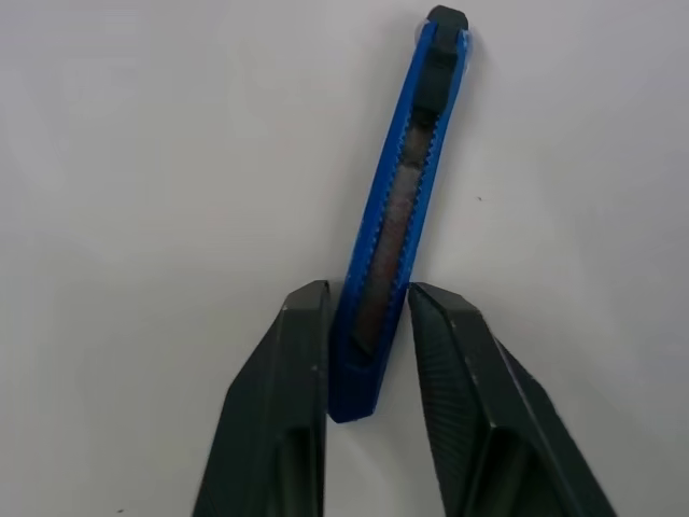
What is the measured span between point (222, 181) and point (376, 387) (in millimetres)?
60

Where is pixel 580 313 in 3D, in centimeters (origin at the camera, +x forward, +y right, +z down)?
(10.0, 5.7, 1.3)

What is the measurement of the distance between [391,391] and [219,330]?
4.0 cm

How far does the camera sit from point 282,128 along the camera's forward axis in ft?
0.35

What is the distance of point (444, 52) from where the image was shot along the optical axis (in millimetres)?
108

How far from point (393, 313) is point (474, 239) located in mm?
27

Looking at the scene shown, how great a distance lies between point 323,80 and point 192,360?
0.08 m

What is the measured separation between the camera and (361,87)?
0.362 feet

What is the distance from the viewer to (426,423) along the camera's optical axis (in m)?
0.08

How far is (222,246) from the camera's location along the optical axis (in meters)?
0.10

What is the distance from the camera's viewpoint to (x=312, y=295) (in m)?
0.09

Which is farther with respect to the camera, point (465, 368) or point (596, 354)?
point (596, 354)

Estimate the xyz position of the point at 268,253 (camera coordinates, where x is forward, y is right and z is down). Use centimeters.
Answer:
(9.8, -1.7, -0.2)

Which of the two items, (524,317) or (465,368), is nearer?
(465,368)

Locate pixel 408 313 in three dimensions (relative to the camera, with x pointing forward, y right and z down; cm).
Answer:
(9.7, 1.5, 1.2)

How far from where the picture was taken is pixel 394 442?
88mm

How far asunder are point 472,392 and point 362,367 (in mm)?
33

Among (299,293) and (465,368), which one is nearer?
(465,368)

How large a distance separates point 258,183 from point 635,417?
0.10 metres

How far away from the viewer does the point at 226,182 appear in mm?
103

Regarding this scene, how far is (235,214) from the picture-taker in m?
0.10
